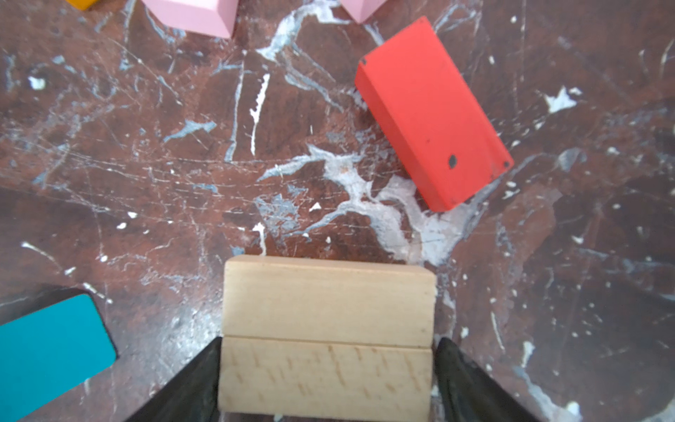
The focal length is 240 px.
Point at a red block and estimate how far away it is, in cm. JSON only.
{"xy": [413, 88], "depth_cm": 8.5}
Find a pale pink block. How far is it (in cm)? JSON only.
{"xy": [205, 16], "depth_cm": 8.9}
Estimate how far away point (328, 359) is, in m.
0.083
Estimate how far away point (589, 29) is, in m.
0.101
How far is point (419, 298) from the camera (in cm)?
8.3
